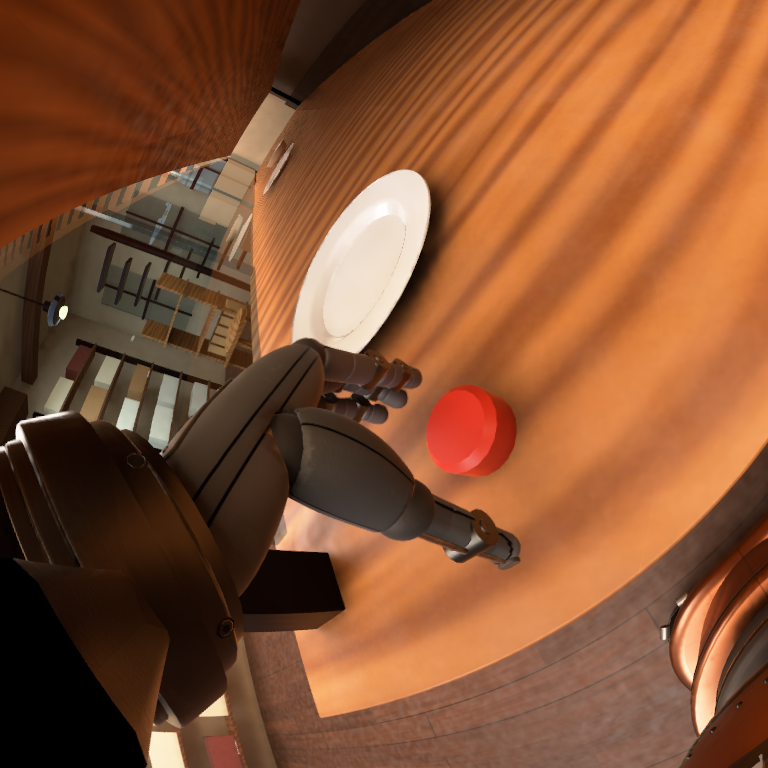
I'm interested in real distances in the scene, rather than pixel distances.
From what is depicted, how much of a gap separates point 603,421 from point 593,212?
0.111m

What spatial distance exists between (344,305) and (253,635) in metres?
3.218

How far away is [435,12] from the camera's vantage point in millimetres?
532

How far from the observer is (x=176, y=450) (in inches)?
2.56

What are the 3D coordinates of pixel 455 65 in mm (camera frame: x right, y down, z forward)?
(96, -428, 332)

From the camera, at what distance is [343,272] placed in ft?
1.190

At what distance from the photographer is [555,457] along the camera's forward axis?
14.0cm

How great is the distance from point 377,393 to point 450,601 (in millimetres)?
117

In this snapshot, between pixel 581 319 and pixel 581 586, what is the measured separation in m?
0.118

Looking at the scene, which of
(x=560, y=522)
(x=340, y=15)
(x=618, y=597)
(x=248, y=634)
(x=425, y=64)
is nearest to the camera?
(x=560, y=522)

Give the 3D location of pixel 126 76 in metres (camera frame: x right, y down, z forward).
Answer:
(-0.341, -0.407, 0.248)

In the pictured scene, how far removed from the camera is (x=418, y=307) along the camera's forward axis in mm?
249

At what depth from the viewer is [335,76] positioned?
4.839ft

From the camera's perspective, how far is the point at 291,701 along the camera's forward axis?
5.582 ft

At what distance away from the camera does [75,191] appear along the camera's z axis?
310mm

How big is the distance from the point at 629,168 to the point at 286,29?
1.914 meters

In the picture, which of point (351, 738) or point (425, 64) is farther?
point (351, 738)

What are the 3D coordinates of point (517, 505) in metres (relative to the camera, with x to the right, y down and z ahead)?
(0.061, 0.056, 0.148)

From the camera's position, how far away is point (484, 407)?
6.06 inches

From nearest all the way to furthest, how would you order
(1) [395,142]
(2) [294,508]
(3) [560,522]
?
(3) [560,522], (2) [294,508], (1) [395,142]

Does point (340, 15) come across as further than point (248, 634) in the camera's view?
No

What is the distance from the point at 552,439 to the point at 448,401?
0.054 metres

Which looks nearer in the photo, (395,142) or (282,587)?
(282,587)
